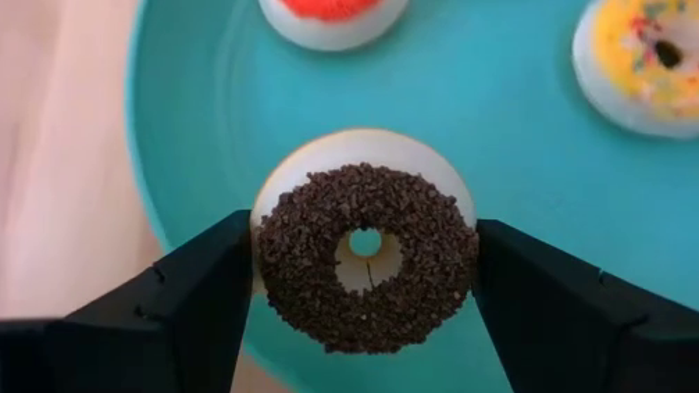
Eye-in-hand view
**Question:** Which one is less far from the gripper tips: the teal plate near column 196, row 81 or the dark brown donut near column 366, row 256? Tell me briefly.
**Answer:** The dark brown donut is the nearer one.

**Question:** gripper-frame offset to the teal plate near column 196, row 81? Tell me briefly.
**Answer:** Shift 5.1 cm left, 2.8 cm up and 4.6 cm forward.

